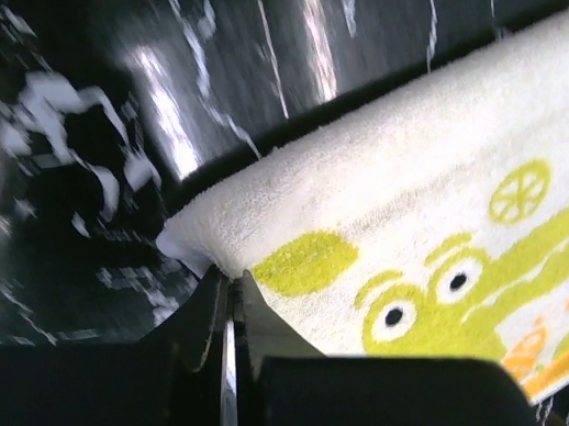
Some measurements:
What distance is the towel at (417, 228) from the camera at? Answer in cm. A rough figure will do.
17 centimetres

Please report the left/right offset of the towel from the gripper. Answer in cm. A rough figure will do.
right by 7 centimetres

